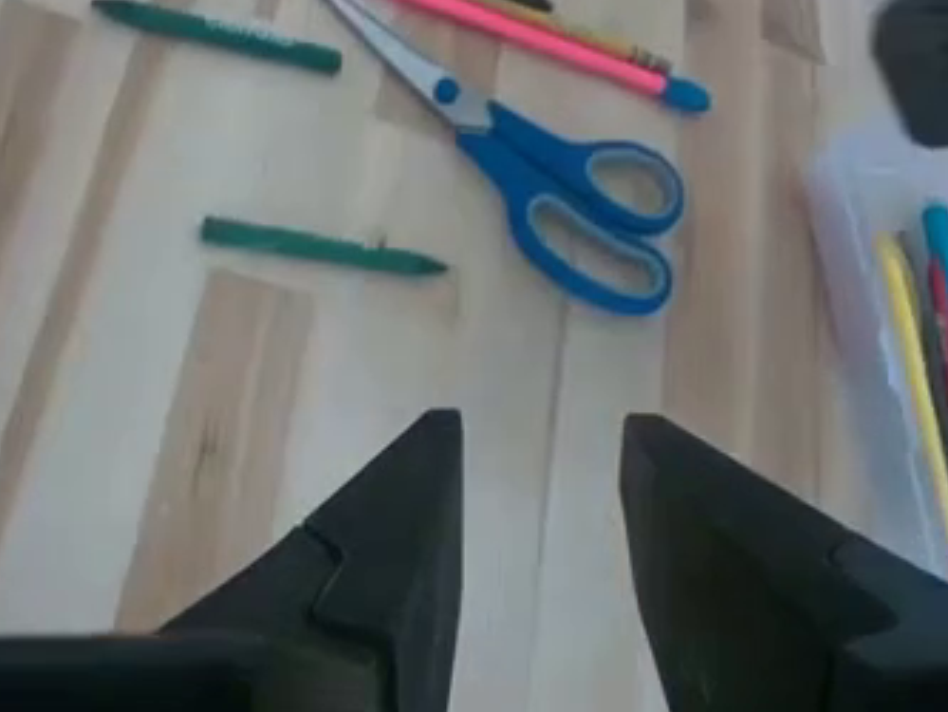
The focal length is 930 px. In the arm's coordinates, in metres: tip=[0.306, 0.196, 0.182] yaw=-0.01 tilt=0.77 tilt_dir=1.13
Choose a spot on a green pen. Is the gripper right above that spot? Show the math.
Green pen: pixel (160, 21)
Where the gripper would land: (245, 538)
Error right in the image: about -0.044 m
Error up in the image: about 0.174 m
Image right, in the arm's axes = (cos(yaw), sin(yaw)) = (cos(-0.01), sin(-0.01)) = (1.000, -0.010)
Image up, in the arm's axes = (-sin(yaw), cos(yaw)) = (0.010, 1.000)
Move = error right * image right + error up * image up = -0.044 * (1.000, -0.010) + 0.174 * (0.010, 1.000) = (-0.042, 0.174) m
Target = tip + move = (0.306, 0.196) + (-0.042, 0.174) = (0.264, 0.370) m
Length of the move = sqrt((-0.042)^2 + 0.174^2) = 0.179 m
Lined up (within 0.02 m)? 0.179 >= 0.02, so no
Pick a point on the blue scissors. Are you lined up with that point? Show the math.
Blue scissors: pixel (542, 166)
Where the gripper would land: (245, 538)
Error right in the image: about 0.104 m
Error up in the image: about 0.144 m
Image right, in the arm's axes = (cos(yaw), sin(yaw)) = (cos(-0.01), sin(-0.01)) = (1.000, -0.010)
Image up, in the arm's axes = (-sin(yaw), cos(yaw)) = (0.010, 1.000)
Move = error right * image right + error up * image up = 0.104 * (1.000, -0.010) + 0.144 * (0.010, 1.000) = (0.105, 0.143) m
Target = tip + move = (0.306, 0.196) + (0.105, 0.143) = (0.411, 0.339) m
Length of the move = sqrt(0.105^2 + 0.143^2) = 0.177 m
Lined up (within 0.02 m)? 0.177 >= 0.02, so no
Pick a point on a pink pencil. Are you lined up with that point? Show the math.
Pink pencil: pixel (678, 95)
Where the gripper would land: (245, 538)
Error right in the image: about 0.173 m
Error up in the image: about 0.193 m
Image right, in the arm's axes = (cos(yaw), sin(yaw)) = (cos(-0.01), sin(-0.01)) = (1.000, -0.010)
Image up, in the arm's axes = (-sin(yaw), cos(yaw)) = (0.010, 1.000)
Move = error right * image right + error up * image up = 0.173 * (1.000, -0.010) + 0.193 * (0.010, 1.000) = (0.175, 0.191) m
Target = tip + move = (0.306, 0.196) + (0.175, 0.191) = (0.481, 0.387) m
Length of the move = sqrt(0.175^2 + 0.191^2) = 0.259 m
Lined up (within 0.02 m)? 0.259 >= 0.02, so no
